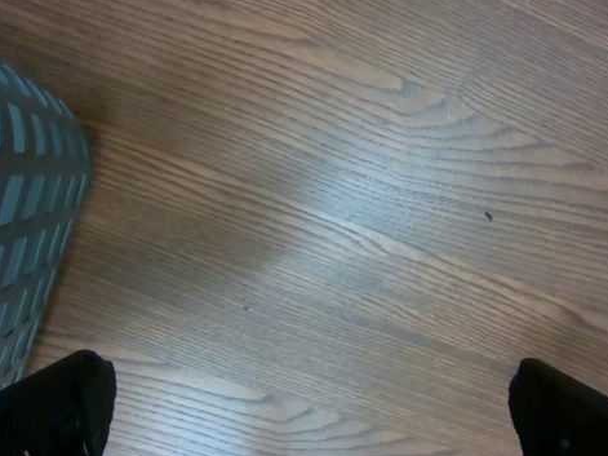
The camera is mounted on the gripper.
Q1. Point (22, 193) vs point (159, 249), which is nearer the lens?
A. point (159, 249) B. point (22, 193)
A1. B

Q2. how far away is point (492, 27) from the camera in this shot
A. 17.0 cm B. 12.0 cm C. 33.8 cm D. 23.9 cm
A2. C

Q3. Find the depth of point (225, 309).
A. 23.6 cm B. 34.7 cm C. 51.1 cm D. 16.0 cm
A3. B

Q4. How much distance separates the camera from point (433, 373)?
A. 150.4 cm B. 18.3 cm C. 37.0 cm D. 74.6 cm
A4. C

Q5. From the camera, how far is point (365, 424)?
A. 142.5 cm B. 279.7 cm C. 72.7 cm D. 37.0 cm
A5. D

